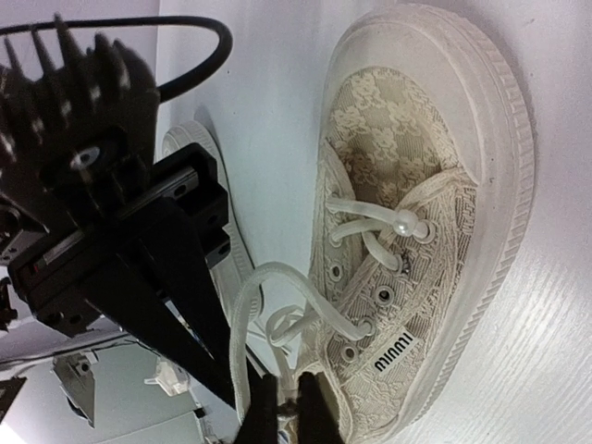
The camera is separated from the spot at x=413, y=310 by 0.115m.
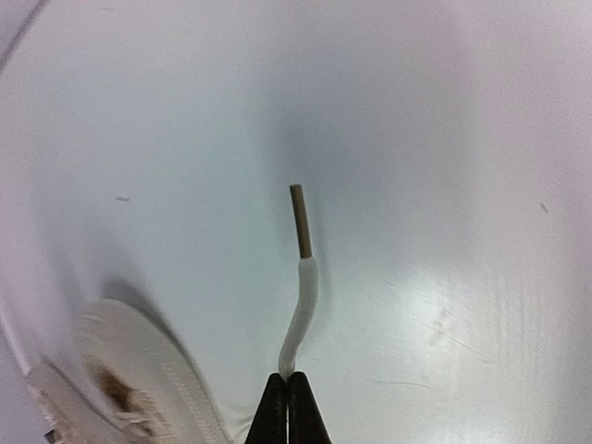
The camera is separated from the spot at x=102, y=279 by 0.252m.
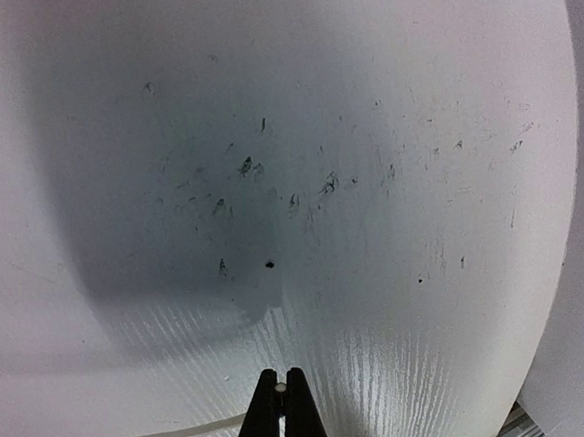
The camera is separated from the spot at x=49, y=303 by 0.095m.
